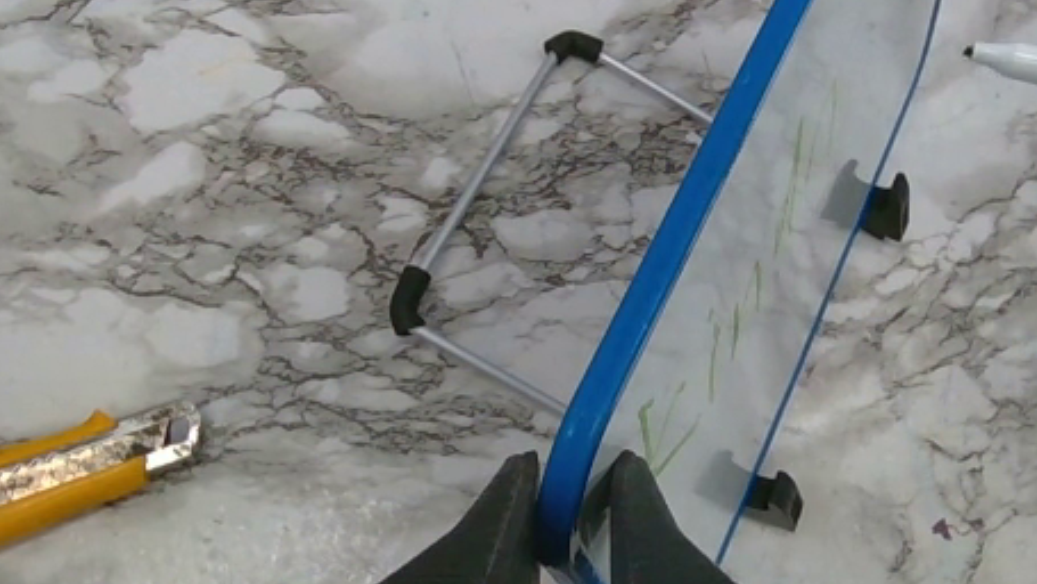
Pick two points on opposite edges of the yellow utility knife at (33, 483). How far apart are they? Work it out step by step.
True size: about 3.0 cm
Edge pixels: (16, 442), (50, 524)
Size in pixels = sqrt((50 - 16)^2 + (524 - 442)^2) = 89 px
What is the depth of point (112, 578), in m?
0.289
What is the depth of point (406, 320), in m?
0.333
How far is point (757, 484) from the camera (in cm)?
34.3
